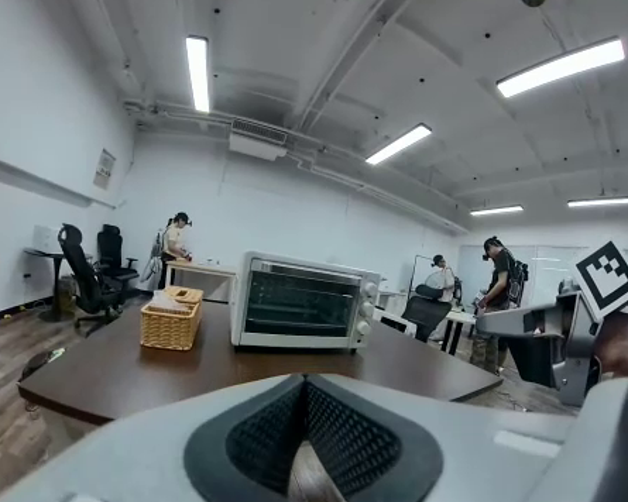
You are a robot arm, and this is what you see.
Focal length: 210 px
Relative to the camera, is the spot at (144, 131) farther off than the spot at (421, 257)? (Y/N)
Answer: N.
how far between the spot at (345, 116) and the spot at (242, 209)
Tell me briefly.
Answer: The distance separating the spot at (345, 116) and the spot at (242, 209) is roughly 2.5 m.
What is the distance between the spot at (421, 257) and the spot at (222, 196), measured point to point? Tell me briefly.
Answer: The real-world distance between the spot at (421, 257) and the spot at (222, 196) is approximately 4.7 m.
Say how far the spot at (377, 206) is from the spot at (371, 182). Tell me briefly.
Answer: The distance from the spot at (377, 206) to the spot at (371, 182) is 0.6 m.
